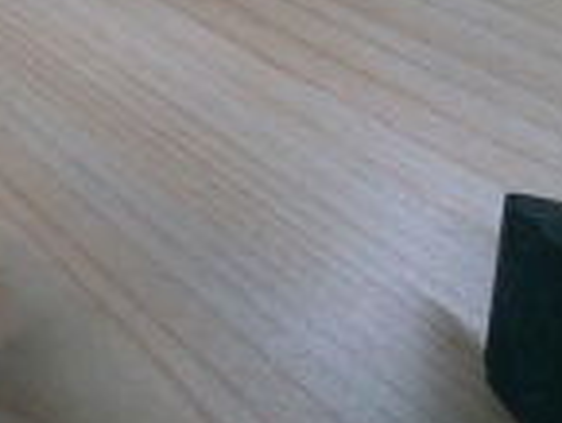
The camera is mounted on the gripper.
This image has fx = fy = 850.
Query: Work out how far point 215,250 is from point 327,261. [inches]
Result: About 0.6 inches
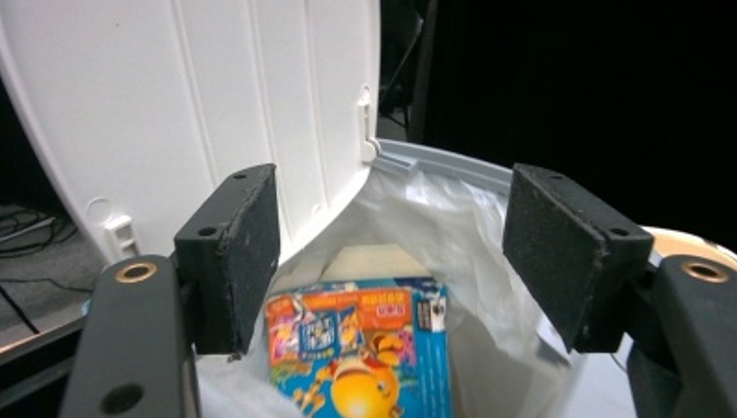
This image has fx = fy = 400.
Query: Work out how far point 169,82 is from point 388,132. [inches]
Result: About 86.9 inches
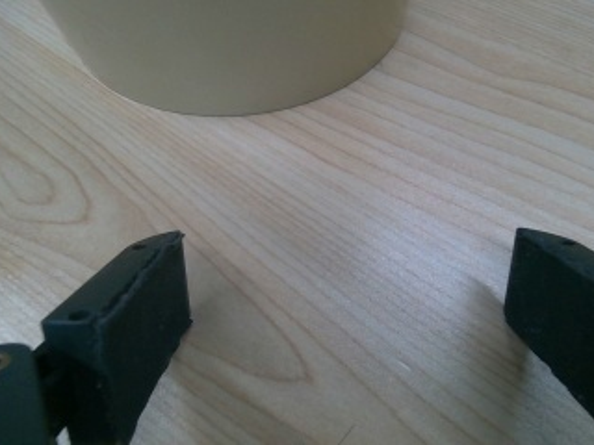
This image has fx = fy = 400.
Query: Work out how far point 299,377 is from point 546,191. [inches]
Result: About 3.5 inches
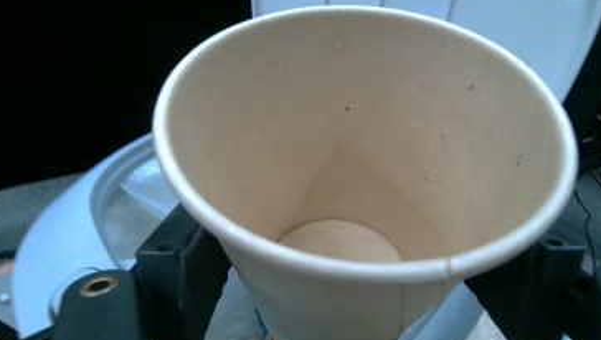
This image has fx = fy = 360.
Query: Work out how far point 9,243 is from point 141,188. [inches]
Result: About 56.4 inches
